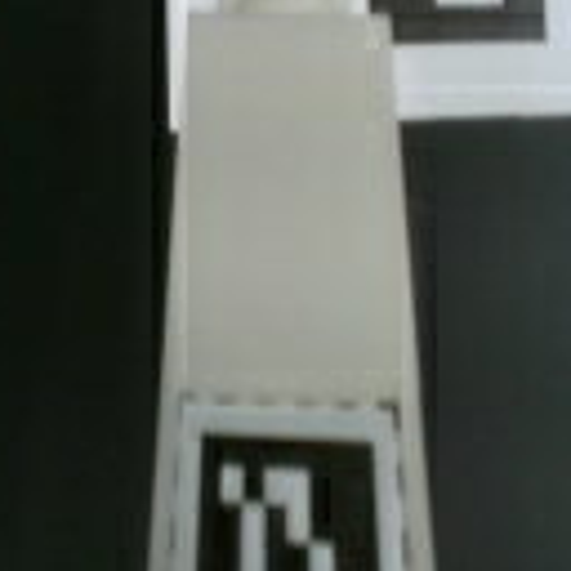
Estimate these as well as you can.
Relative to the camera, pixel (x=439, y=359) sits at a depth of 18.5 centimetres.
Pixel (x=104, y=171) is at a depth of 17.1 centimetres.
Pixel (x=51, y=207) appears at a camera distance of 16.9 centimetres.
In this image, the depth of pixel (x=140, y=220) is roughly 17.2 centimetres.
